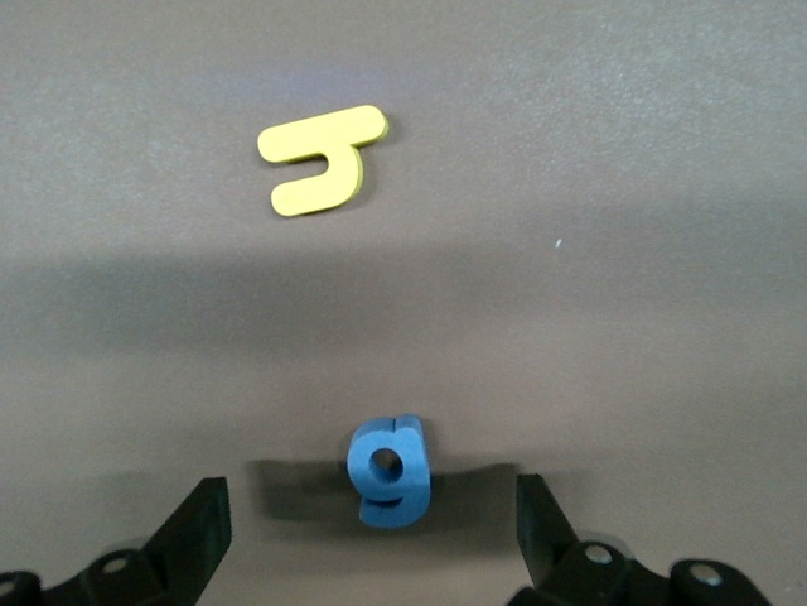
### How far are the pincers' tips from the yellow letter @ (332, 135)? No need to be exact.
approx 11 centimeters

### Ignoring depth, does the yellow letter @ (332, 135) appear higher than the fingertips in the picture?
yes

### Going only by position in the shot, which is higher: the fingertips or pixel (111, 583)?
the fingertips

